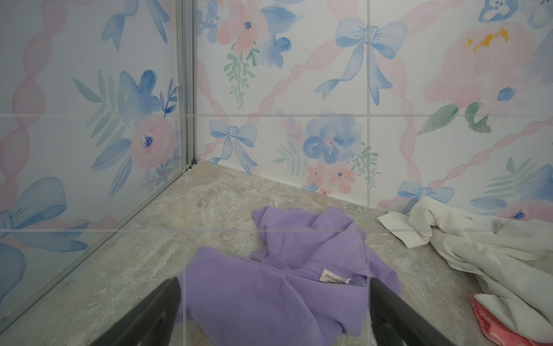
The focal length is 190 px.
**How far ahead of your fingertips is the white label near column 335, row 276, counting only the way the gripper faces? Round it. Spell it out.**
Thirteen centimetres.

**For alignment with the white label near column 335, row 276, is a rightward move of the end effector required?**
Yes.

